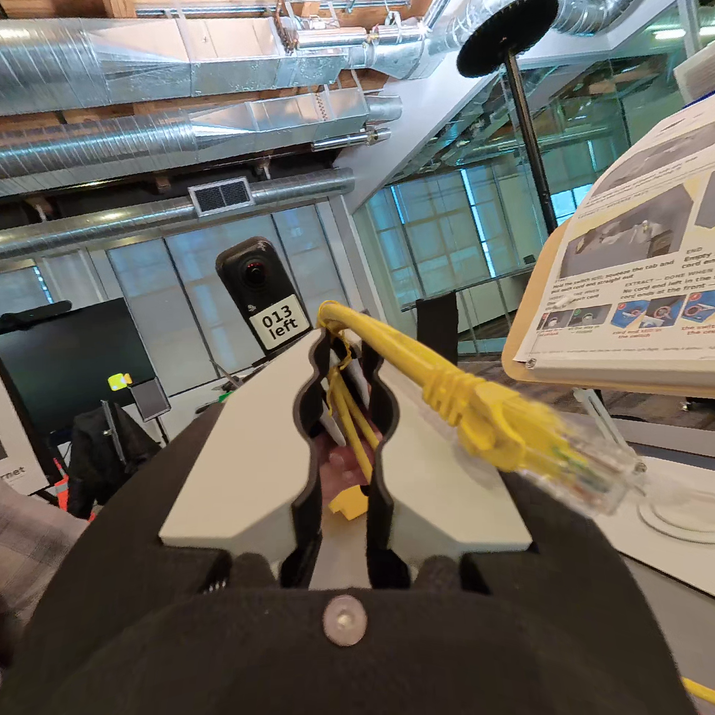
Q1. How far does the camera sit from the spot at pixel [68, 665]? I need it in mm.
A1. 45 mm

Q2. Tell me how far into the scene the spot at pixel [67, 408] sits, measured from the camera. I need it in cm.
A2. 316.9 cm

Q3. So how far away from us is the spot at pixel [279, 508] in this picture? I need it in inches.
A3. 2.6 in

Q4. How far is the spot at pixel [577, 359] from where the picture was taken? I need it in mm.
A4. 372 mm

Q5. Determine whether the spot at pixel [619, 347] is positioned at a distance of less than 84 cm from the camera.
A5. yes

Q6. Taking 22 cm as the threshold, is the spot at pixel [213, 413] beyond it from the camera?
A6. no

